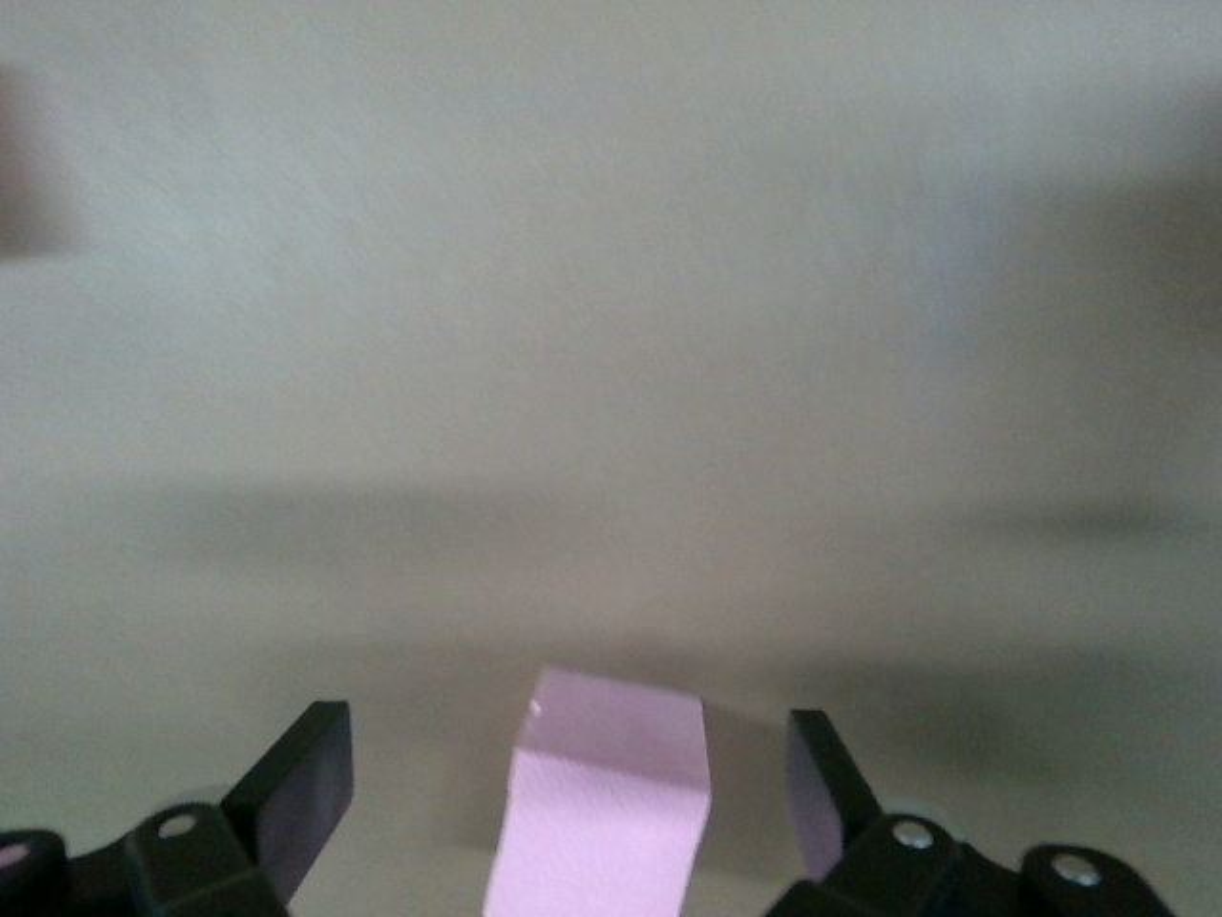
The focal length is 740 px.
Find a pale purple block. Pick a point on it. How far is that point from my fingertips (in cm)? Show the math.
Where the fingertips would meet: at (570, 746), depth ≈ 16.4 cm
Pale purple block: at (608, 774), depth ≈ 21.9 cm
Forward = object depth - fingertip depth = 21.9 - 16.4 = 5.5 cm
Right of the fingertips ≈ 0.8 cm
Down from the fingertips ≈ 2.9 cm
Total distance = √(forward² + right² + down²) = √(5.5² + 0.8² + 2.9²) = 6.3 cm
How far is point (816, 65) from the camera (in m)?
0.24
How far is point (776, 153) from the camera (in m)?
0.25
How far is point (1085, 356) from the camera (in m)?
0.25
